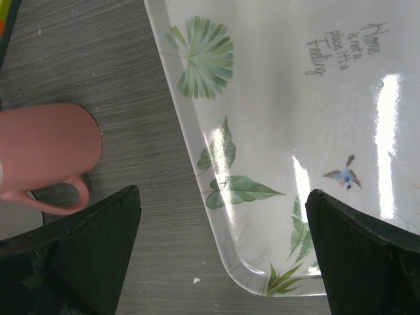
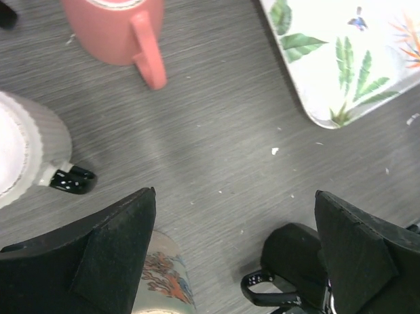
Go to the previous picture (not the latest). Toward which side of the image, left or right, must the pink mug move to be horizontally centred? right
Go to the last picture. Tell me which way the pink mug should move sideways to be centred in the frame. right
